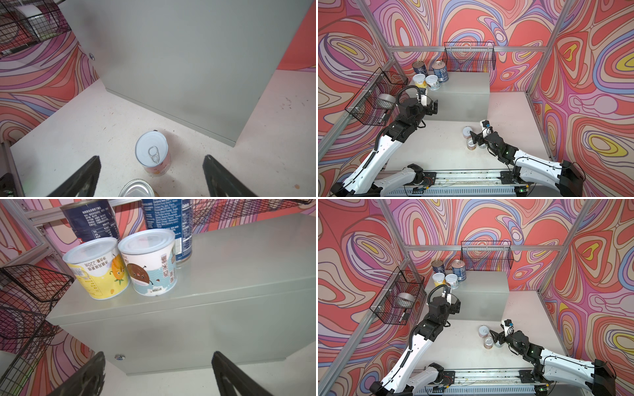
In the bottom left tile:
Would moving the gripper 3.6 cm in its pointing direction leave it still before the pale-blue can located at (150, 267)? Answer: yes
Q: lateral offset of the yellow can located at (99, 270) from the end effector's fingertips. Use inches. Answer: left by 3 in
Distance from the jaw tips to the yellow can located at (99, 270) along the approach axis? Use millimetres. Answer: 82 mm
